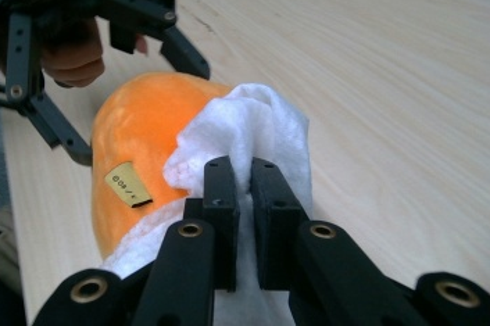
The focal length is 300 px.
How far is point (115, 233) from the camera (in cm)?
10.9
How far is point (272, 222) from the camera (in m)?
0.075
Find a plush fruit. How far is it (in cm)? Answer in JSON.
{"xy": [136, 131], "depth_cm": 12.8}
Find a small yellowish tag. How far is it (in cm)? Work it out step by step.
Pixel: (128, 185)
Edge pixels: (115, 194), (140, 180)
Apparent span = sqrt((140 - 115)**2 + (194 - 180)**2) = 29 px
Real span ~ 1.0 cm
Distance = focal length * real span / apparent span = 300 * 1.0 / 29 = 10.3 cm
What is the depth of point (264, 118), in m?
0.125
